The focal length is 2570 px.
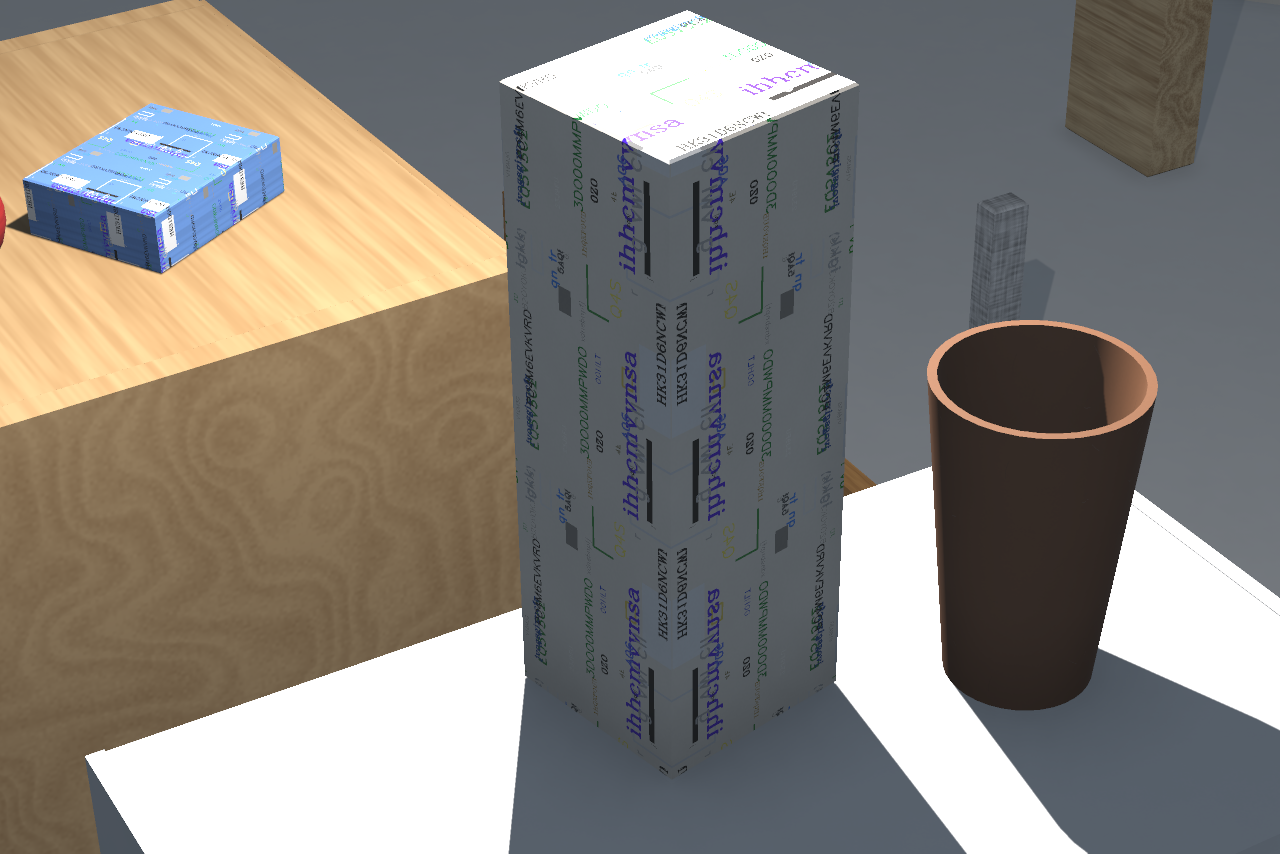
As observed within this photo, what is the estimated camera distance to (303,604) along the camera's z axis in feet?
3.805

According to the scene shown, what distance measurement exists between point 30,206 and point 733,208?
0.563 meters

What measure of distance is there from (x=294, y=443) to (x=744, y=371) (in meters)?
0.437

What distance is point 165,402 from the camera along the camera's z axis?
1069 mm

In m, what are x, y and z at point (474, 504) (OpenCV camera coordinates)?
(-0.077, 0.036, 1.188)

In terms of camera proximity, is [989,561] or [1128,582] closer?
[989,561]

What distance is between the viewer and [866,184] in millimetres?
3983

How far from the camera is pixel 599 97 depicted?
2.280 ft

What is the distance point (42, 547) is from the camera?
1.069 metres

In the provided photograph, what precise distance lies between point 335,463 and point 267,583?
63mm

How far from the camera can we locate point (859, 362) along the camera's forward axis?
139.05 inches

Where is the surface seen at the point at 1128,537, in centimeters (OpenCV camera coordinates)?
(16.7, 3.8, 87.9)

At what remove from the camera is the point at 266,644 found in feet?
3.802

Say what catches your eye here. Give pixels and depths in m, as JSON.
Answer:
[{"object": "cup", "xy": [1031, 501], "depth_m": 0.749}]

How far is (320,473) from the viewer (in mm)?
1131

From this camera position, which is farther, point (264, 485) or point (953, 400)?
point (264, 485)

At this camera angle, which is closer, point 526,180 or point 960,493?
point 526,180

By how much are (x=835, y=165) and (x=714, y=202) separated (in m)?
0.046
